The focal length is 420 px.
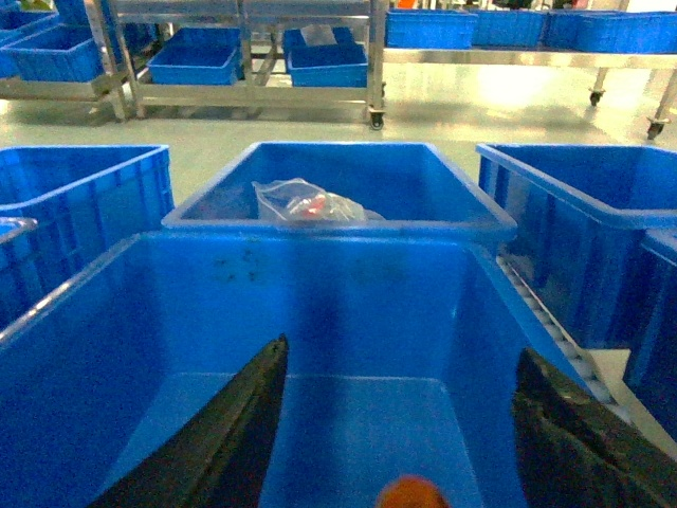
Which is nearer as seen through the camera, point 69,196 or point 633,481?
point 633,481

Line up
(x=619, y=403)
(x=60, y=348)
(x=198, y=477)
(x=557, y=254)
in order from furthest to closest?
(x=557, y=254) → (x=619, y=403) → (x=60, y=348) → (x=198, y=477)

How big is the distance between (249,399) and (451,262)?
33.7cm

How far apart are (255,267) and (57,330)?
0.541 ft

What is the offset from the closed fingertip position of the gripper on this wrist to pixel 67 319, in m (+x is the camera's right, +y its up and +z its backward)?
(-0.199, -0.016, -0.188)

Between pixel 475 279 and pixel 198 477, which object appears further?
pixel 475 279

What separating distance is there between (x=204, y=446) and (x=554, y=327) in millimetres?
571

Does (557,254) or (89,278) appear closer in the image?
(89,278)

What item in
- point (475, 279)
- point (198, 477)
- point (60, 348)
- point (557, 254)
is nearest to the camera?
point (198, 477)

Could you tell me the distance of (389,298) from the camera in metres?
0.411

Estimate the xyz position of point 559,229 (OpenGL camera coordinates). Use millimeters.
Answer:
(271, 42, -540)

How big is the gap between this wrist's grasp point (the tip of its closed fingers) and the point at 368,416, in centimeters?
32.7

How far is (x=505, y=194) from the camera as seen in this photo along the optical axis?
0.740 meters

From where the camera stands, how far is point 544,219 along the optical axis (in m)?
0.578

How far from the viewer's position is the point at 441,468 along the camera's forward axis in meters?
0.357

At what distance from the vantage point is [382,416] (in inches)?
15.91

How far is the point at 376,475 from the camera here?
13.81 inches

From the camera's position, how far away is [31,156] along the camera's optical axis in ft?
2.764

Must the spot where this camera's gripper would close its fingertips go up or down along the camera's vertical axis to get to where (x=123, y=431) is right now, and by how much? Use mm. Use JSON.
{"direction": "down", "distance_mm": 123}

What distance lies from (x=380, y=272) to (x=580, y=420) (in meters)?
0.327

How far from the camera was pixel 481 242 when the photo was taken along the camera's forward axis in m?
0.405

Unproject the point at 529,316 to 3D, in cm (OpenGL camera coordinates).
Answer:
(12.3, -3.7, -28.4)

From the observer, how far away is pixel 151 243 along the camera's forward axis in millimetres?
393

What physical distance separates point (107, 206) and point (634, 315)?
0.700m

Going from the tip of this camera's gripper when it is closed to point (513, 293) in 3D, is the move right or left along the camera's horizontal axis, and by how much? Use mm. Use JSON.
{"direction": "right", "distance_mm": 114}

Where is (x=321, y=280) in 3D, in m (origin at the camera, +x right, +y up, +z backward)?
(-0.024, -0.018, -0.405)

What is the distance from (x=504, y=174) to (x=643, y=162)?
0.324 metres
